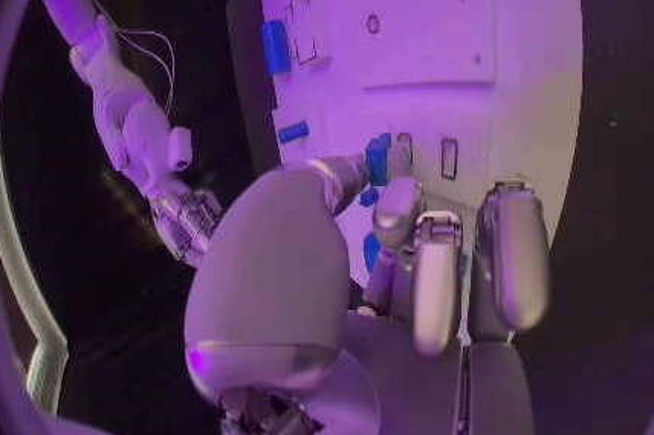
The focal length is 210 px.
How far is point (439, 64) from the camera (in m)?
0.12
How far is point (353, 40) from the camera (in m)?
0.16
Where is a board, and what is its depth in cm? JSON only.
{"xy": [434, 11], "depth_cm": 10.7}
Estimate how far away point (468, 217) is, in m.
0.13
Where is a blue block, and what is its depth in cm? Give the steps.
Location: (275, 46)
Edge pixels: (272, 20), (279, 74)
Size in the image = sqrt((279 - 272)**2 + (74 - 20)**2) = 54 px
Actual size ~ 6.0 cm
Distance from the camera = focal length * actual size / size in the image = 210 * 6.0 / 54 = 23.3 cm
